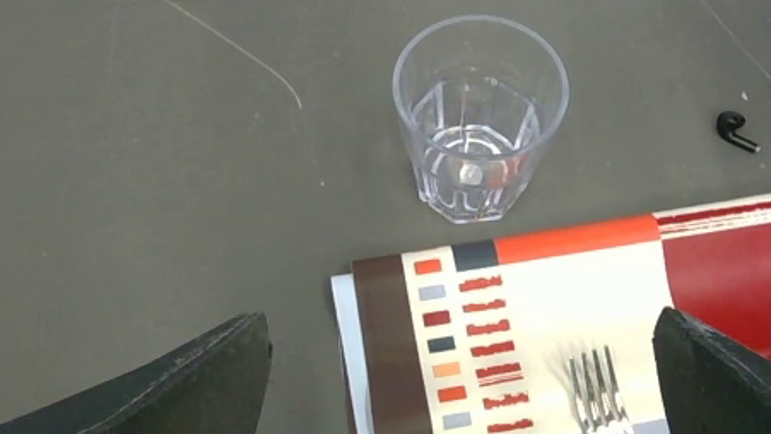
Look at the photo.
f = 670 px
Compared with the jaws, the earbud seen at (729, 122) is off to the right.
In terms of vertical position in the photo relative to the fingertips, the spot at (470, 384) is further down.
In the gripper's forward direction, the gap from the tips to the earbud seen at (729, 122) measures 24.0 cm.
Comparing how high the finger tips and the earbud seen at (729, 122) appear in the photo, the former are lower.
